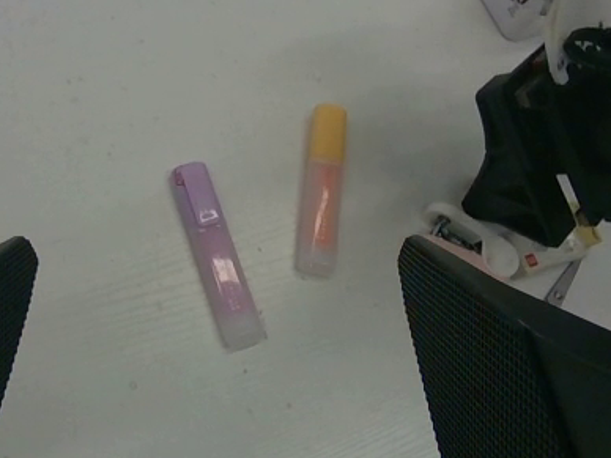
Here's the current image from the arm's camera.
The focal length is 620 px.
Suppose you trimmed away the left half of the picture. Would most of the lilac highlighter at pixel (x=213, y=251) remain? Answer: No
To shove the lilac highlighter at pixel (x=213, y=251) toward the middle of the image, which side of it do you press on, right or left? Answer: Left
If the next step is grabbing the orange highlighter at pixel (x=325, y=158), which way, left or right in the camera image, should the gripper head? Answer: Right
